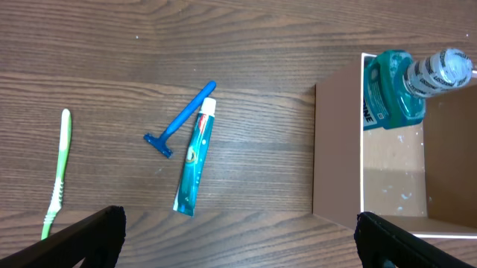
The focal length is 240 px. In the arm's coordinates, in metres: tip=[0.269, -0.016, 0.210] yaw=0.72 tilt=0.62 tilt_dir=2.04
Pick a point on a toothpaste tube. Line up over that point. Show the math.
Toothpaste tube: at (186, 196)
Where the gripper would land: (207, 185)
Error right in the image ≈ -0.025 m
Error up in the image ≈ -0.012 m
Image right, in the arm's axes = (cos(yaw), sin(yaw)) = (cos(0.72), sin(0.72)) = (0.752, 0.659)
Image up, in the arm's axes = (-sin(yaw), cos(yaw)) = (-0.659, 0.752)
Move = error right * image right + error up * image up = -0.025 * (0.752, 0.659) + (-0.012) * (-0.659, 0.752) = (-0.011, -0.025) m
Target = tip + move = (0.269, -0.016) + (-0.011, -0.025) = (0.258, -0.041) m
Length of the move = sqrt((-0.011)^2 + (-0.025)^2) = 0.027 m
Lined up to begin with (within 0.02 m)? 0.027 >= 0.02, so no
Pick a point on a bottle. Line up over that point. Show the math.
Bottle: at (403, 81)
Where the gripper would land: (207, 185)
Error right in the image ≈ 0.162 m
Error up in the image ≈ 0.098 m
Image right, in the arm's axes = (cos(yaw), sin(yaw)) = (cos(0.72), sin(0.72)) = (0.752, 0.659)
Image up, in the arm's axes = (-sin(yaw), cos(yaw)) = (-0.659, 0.752)
Move = error right * image right + error up * image up = 0.162 * (0.752, 0.659) + 0.098 * (-0.659, 0.752) = (0.057, 0.180) m
Target = tip + move = (0.269, -0.016) + (0.057, 0.180) = (0.326, 0.164) m
Length of the move = sqrt(0.057^2 + 0.180^2) = 0.189 m
Lined up to begin with (within 0.02 m)? 0.189 >= 0.02, so no
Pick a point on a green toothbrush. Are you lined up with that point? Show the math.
Green toothbrush: at (65, 133)
Where the gripper would land: (207, 185)
Error right in the image ≈ -0.169 m
Error up in the image ≈ 0.060 m
Image right, in the arm's axes = (cos(yaw), sin(yaw)) = (cos(0.72), sin(0.72)) = (0.752, 0.659)
Image up, in the arm's axes = (-sin(yaw), cos(yaw)) = (-0.659, 0.752)
Move = error right * image right + error up * image up = -0.169 * (0.752, 0.659) + 0.060 * (-0.659, 0.752) = (-0.167, -0.066) m
Target = tip + move = (0.269, -0.016) + (-0.167, -0.066) = (0.102, -0.082) m
Length of the move = sqrt((-0.167)^2 + (-0.066)^2) = 0.180 m
Lined up (within 0.02 m)? 0.180 >= 0.02, so no
